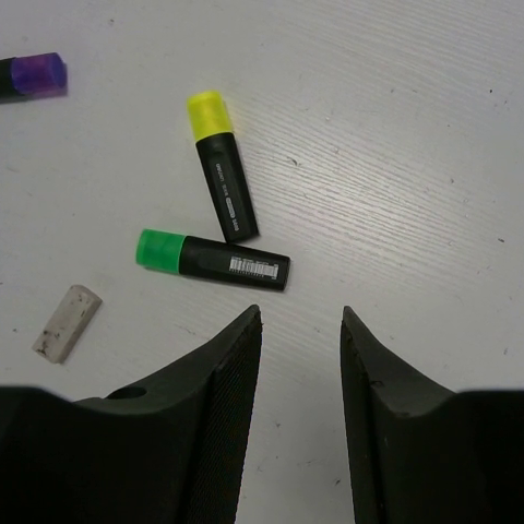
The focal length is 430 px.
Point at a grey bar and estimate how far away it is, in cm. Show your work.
Position in the image: (67, 322)
Endpoints: (45, 357), (89, 289)
Span in pixels = √((89 − 45)² + (357 − 289)²) = 81 px
Actual span ≈ 5.6 cm
Depth = focal length × actual span ÷ span in pixels = 430 × 5.6 ÷ 81 = 29.7 cm
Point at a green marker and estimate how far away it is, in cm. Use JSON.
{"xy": [211, 258], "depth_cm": 28.9}
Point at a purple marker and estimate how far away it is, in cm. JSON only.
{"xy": [18, 76], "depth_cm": 30.6}
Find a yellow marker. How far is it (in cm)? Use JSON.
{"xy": [222, 164], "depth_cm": 29.2}
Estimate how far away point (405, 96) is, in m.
0.297
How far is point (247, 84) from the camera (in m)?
0.308
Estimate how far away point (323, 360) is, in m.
0.292
